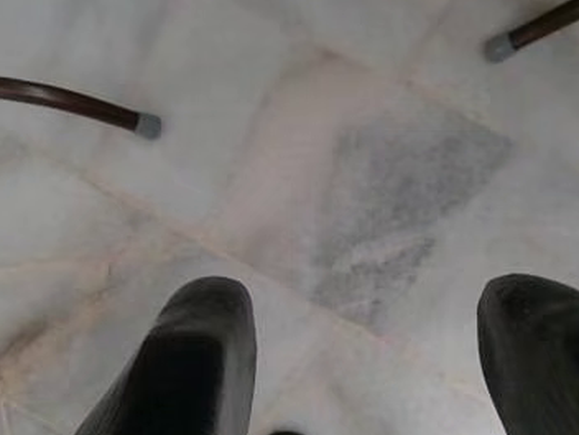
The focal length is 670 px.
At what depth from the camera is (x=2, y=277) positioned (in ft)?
2.280

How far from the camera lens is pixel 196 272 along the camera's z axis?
681 mm

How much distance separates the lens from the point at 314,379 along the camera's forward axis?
0.647m

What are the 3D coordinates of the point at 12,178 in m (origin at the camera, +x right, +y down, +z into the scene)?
(-0.304, -0.041, 0.723)

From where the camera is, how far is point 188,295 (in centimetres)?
9.1

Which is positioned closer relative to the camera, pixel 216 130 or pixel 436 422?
pixel 436 422

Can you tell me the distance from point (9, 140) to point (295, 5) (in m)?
0.352

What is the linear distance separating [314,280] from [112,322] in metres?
0.212

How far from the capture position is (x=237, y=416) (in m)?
0.076

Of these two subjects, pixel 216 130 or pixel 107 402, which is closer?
pixel 107 402

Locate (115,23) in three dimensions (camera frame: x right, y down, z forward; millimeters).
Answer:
(-199, -220, 767)

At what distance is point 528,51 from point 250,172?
323mm

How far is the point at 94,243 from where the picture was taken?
697 mm

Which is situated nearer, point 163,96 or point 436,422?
point 436,422

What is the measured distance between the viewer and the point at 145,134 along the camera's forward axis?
2.362ft

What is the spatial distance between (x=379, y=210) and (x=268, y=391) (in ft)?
0.704

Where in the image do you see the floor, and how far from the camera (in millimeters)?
[412, 182], 691 millimeters

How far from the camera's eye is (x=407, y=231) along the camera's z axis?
0.678m
